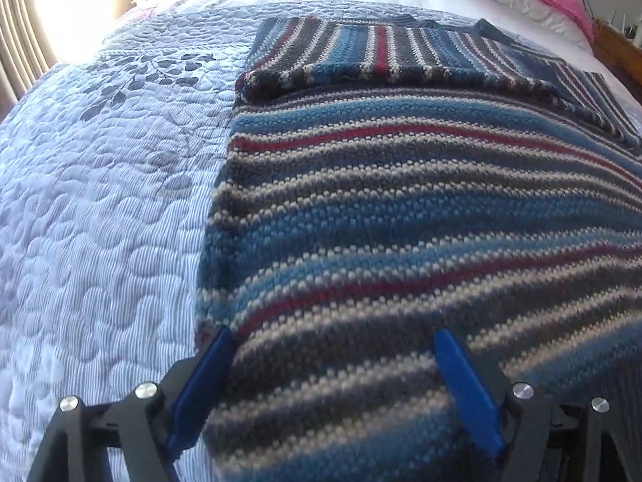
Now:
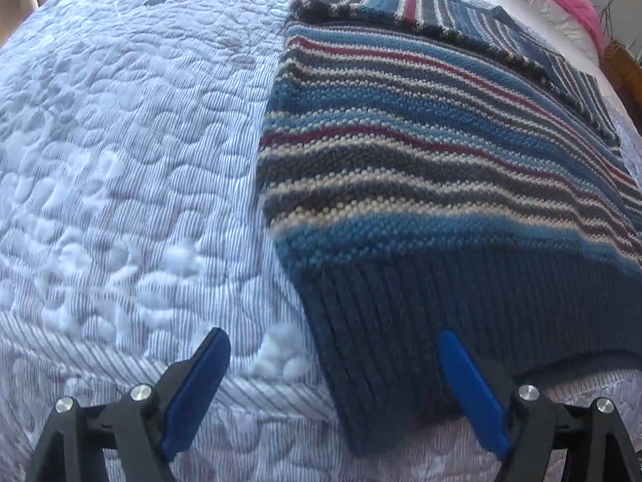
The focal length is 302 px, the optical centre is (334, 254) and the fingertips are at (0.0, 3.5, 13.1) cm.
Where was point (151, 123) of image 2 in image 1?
[80, 305]
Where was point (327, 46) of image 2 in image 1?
[276, 141]
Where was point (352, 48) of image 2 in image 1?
[308, 135]
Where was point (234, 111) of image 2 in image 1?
[166, 273]
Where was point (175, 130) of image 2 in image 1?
[104, 313]
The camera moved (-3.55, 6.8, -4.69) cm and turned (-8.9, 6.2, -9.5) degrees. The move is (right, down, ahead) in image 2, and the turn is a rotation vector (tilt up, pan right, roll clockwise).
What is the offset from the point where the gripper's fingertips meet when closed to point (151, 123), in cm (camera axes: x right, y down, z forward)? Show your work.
In image 1: (80, 305)
Lens distortion: too large to triangulate
Estimated depth ~ 15.1 cm
Right of the camera ~ -11.5 cm
Down from the camera ~ -8.2 cm
Offset = (right, down, depth) - fingertips = (-11.5, -8.2, 15.1) - (0.0, 3.5, 13.1) = (-11.5, -11.7, 2.0) cm
Would the fingertips close on that exact spot? no
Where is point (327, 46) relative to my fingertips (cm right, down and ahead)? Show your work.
In image 1: (276, 141)
Lens distortion: significant, but it mostly cancels in the depth
Corrected for the turn = (276, 141) rotated by (8.9, -6.2, 9.5) degrees = (261, 68)
Disparity in x = 261 - 327 = -66 px
Pixels from centre = 261 - 334 = -73 px
Depth = (focal length * move right - pixels from centre * move ahead) / disparity = (302 * (-3.55) - (-73) * (-4.69)) / (-66) = (-1072.1 - 342.37) / (-66) = -1414.47 / (-66) = 21.4 cm
Right of the camera ~ -0.6 cm
Down from the camera ~ -17.7 cm
Offset = (right, down, depth) - fingertips = (-0.6, -17.7, 21.4) - (0.0, 3.5, 13.1) = (-0.6, -21.2, 8.3) cm
Would the fingertips close on that exact spot? no
